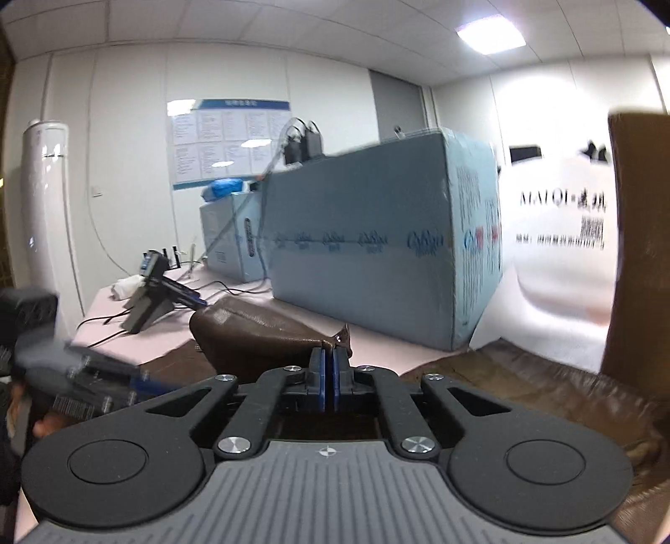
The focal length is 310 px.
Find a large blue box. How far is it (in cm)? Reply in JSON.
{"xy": [377, 250], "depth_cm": 43.2}
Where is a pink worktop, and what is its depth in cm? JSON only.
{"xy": [158, 346], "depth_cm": 50.0}
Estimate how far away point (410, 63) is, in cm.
313.0
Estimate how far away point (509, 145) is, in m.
3.249
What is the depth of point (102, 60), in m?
1.627
